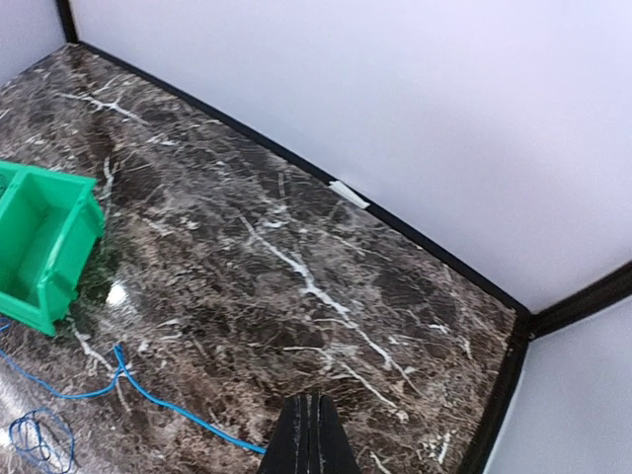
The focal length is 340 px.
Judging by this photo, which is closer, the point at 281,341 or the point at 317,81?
the point at 281,341

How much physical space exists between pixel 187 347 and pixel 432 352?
0.291m

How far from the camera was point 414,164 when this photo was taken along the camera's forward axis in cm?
41.8

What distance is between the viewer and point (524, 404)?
37.9cm

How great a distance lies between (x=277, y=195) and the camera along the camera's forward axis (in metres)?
0.463

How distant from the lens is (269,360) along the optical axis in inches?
13.89

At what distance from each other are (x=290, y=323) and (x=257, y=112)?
0.331 meters

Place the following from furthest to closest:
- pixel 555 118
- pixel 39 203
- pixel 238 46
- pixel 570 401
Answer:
pixel 238 46, pixel 39 203, pixel 570 401, pixel 555 118

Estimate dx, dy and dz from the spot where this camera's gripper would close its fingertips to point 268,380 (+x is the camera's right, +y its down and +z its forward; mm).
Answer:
(-42, 102, 248)

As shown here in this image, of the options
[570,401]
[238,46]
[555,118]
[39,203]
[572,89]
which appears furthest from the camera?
[238,46]

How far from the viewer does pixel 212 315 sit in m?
0.367

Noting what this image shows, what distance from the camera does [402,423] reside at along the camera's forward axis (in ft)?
1.107

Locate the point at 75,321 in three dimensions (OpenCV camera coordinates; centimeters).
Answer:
(-27.4, 9.9, 32.8)

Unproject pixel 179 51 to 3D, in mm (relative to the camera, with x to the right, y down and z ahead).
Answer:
(-222, -323, 500)

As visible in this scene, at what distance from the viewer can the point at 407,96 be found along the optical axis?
1.165ft

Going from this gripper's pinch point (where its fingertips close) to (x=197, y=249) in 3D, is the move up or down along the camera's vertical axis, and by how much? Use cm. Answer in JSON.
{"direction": "up", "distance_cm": 3.8}

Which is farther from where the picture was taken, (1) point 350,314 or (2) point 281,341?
(1) point 350,314

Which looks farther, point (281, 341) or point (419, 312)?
point (419, 312)

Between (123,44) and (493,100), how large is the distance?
69.0 cm

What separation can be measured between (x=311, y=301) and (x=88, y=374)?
27.7 cm

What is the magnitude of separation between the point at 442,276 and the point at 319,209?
195 millimetres

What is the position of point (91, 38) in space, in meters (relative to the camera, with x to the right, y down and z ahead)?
(-0.521, -0.483, 0.605)

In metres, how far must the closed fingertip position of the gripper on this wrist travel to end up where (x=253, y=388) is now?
0.271

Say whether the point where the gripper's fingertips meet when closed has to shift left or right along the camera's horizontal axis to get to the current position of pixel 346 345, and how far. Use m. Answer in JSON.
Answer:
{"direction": "right", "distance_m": 0.045}

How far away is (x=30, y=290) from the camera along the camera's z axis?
32.8cm

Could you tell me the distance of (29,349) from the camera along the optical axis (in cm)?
29.7

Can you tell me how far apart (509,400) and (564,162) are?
33.4 centimetres
